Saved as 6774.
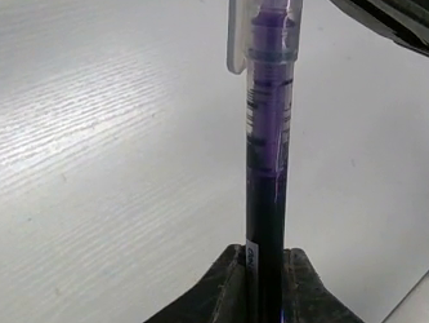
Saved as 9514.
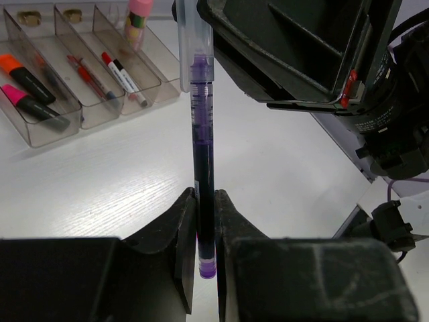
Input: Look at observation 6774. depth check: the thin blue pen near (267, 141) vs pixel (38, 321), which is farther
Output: Pixel (38, 321).
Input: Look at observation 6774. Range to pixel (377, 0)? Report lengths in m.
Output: 0.105 m.
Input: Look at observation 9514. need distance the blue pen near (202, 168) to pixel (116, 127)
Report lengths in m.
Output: 0.396 m.
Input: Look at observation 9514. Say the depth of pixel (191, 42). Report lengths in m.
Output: 0.101 m.
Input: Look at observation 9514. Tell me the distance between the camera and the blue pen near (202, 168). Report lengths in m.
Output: 0.123 m.
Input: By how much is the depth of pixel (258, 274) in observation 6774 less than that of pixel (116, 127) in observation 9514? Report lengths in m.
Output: 0.345 m.
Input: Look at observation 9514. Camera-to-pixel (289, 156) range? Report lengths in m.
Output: 0.651 m.
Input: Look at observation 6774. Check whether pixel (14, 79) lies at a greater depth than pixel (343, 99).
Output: No.
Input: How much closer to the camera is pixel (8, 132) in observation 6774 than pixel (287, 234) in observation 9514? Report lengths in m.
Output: 0.147 m.
